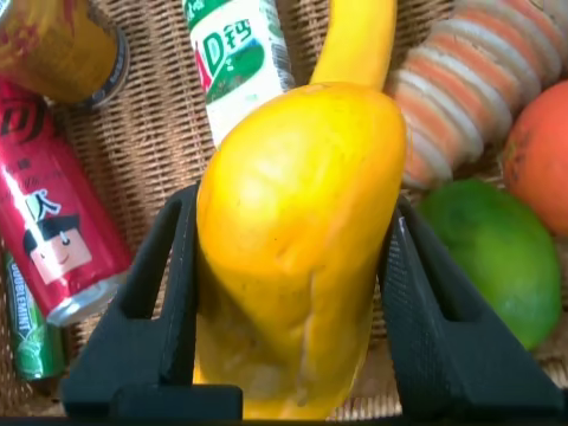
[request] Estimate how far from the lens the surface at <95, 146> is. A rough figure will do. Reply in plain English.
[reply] I'd estimate 0.25 m.
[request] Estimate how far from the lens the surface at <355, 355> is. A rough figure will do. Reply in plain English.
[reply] I'd estimate 0.13 m.
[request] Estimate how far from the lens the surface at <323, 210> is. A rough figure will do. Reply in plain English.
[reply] I'd estimate 0.10 m.
